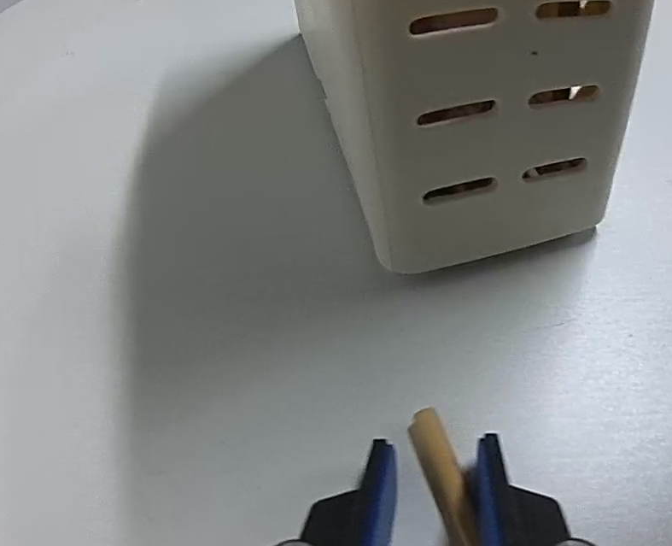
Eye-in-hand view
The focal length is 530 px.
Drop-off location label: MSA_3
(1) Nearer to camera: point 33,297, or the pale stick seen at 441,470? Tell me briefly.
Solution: The pale stick seen at 441,470 is nearer.
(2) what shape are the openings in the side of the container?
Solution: Elongated slots with rounded ends
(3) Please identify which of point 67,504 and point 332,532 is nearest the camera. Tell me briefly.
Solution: Point 332,532 is nearer the lens.
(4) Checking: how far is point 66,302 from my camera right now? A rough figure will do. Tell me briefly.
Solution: Its depth is about 186mm.
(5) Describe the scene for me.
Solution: A white slotted container stands on a pale, smooth surface and casts a broad shadow to the left. At the bottom edge, a tan stick is between the two dark gripper fingers, which have blue inner faces.
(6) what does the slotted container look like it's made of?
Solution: Plastic, by the look of it
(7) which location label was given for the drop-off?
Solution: The drop-off location label is MSA_3.
